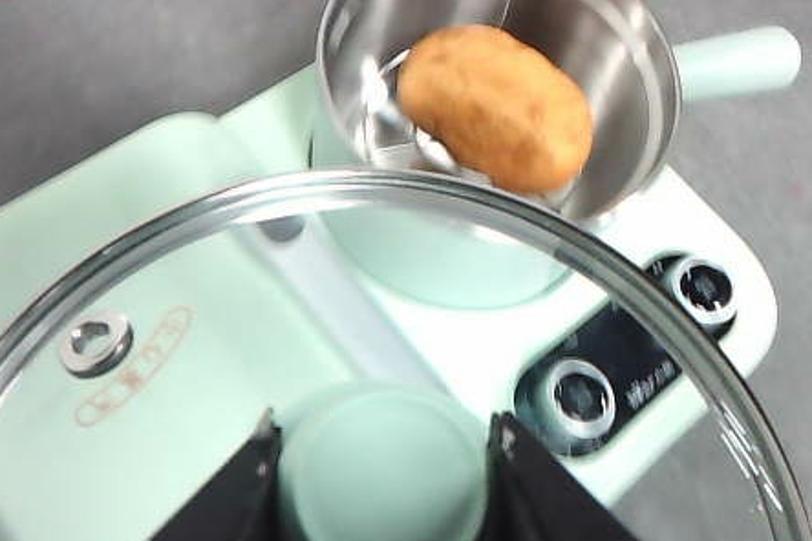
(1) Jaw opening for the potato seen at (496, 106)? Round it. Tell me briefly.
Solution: Measured across, the potato seen at (496, 106) comes to 6cm.
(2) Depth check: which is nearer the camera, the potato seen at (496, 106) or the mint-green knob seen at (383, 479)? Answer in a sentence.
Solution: Between the mint-green knob seen at (383, 479) and the potato seen at (496, 106), the nearer to the camera turns out to be the mint-green knob.
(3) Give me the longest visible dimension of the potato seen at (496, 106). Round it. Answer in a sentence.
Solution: Taking its longest dimension, the potato seen at (496, 106) measures about 9cm.
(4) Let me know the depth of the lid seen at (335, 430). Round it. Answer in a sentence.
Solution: Seen from the camera, the lid seen at (335, 430) lies at a depth of 11cm.
